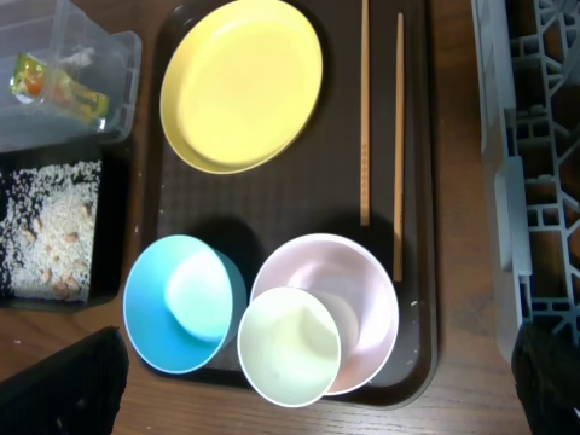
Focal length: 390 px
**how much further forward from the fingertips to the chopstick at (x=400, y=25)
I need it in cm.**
31.7 cm

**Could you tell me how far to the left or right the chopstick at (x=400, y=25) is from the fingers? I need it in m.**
0.077 m right

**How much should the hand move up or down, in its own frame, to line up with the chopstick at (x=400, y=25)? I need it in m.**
0.080 m up

